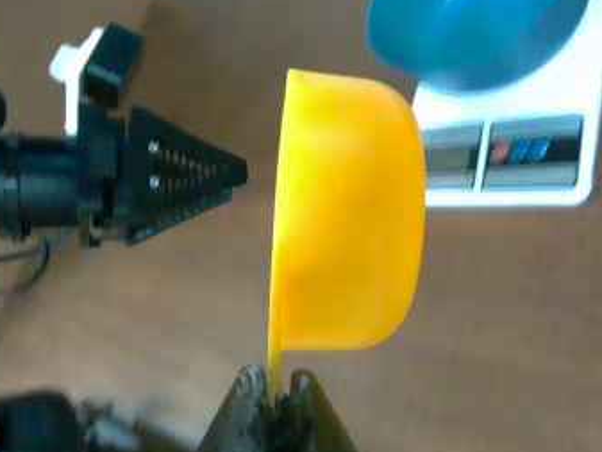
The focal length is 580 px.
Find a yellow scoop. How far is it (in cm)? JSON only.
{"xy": [351, 156], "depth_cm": 10.0}
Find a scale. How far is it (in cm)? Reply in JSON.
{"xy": [510, 134], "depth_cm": 42.8}
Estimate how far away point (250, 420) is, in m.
0.073
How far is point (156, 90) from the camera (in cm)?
94.9
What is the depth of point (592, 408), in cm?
33.1
